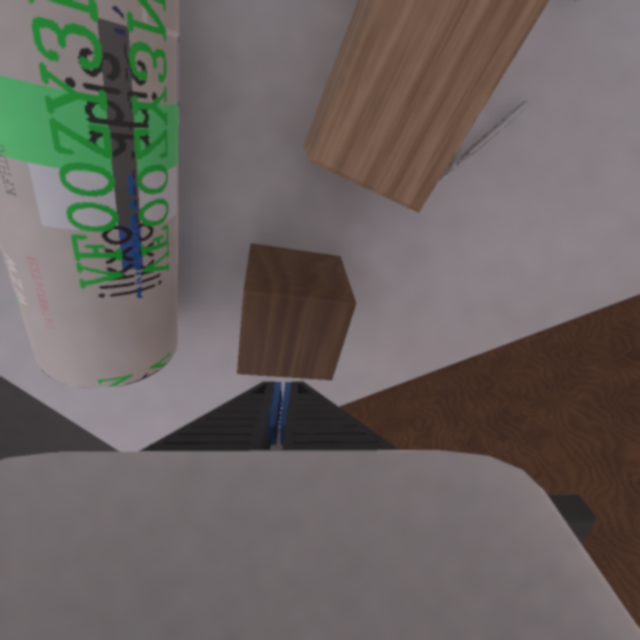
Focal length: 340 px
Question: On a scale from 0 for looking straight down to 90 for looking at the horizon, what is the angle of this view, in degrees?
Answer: 37 deg

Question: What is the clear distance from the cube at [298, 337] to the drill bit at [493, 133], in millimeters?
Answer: 37 mm

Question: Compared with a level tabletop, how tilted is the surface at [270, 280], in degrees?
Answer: 90 deg

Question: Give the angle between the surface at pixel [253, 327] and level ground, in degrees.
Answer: 0 deg

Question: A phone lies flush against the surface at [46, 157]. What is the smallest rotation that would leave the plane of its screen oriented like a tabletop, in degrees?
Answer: 3 deg

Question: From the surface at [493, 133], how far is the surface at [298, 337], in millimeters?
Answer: 114 mm

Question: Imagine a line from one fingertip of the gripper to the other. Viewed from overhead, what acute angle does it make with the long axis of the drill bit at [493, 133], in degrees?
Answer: 43 deg

